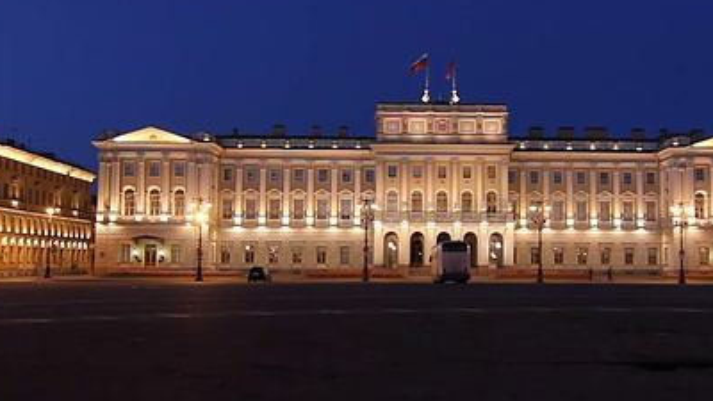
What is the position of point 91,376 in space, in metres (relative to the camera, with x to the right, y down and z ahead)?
(-3.05, 2.05, 10.58)

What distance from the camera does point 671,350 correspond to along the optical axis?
13.7m

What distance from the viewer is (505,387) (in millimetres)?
9559

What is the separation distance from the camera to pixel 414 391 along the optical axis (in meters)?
9.31

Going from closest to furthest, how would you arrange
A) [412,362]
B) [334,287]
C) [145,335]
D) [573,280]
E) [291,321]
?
[412,362]
[145,335]
[291,321]
[334,287]
[573,280]

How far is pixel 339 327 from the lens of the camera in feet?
60.5

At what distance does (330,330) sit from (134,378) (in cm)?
744

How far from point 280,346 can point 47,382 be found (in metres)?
4.66

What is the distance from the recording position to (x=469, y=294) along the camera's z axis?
1460 inches

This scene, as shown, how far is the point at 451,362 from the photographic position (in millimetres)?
11945

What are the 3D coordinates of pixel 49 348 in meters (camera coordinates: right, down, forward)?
(-4.70, 2.28, 14.09)

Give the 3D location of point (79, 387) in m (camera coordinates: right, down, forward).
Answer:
(-2.93, 1.99, 9.72)

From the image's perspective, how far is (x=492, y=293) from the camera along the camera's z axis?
39913 millimetres

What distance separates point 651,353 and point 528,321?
23.4 feet

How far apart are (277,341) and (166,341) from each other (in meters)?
1.85

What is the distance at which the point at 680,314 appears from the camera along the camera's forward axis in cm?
2319

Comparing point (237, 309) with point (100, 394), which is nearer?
point (100, 394)

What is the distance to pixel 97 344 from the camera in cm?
1467

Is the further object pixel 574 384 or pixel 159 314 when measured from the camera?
pixel 159 314

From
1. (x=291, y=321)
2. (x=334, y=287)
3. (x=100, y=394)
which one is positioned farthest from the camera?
(x=334, y=287)

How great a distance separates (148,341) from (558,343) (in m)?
6.93

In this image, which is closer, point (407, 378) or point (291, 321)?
point (407, 378)

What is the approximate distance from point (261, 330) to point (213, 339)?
2.07 meters
